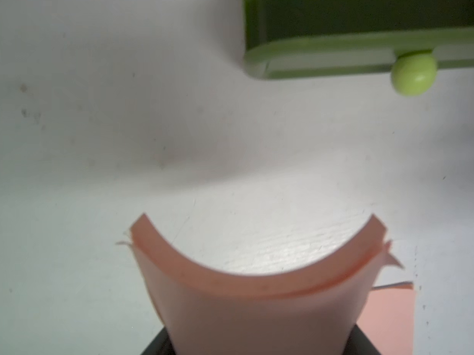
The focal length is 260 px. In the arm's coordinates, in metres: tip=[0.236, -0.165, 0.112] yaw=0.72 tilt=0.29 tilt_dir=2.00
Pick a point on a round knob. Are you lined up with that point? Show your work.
Round knob: at (416, 67)
Where the gripper would land: (256, 232)
Offset right in the picture ≈ 0.088 m
Offset up in the picture ≈ 0.104 m
Picture right, in the arm's axes = (cos(yaw), sin(yaw)) = (cos(0.72), sin(0.72)) = (0.752, 0.659)
Picture up, in the arm's axes = (-sin(yaw), cos(yaw)) = (-0.659, 0.752)
Move = offset right * picture right + offset up * picture up = 0.088 * (0.752, 0.659) + 0.104 * (-0.659, 0.752) = (-0.002, 0.136) m
Target = tip + move = (0.236, -0.165) + (-0.002, 0.136) = (0.234, -0.029) m
Length of the move = sqrt((-0.002)^2 + 0.136^2) = 0.136 m
Lined up (within 0.02 m)? 0.136 >= 0.02, so no
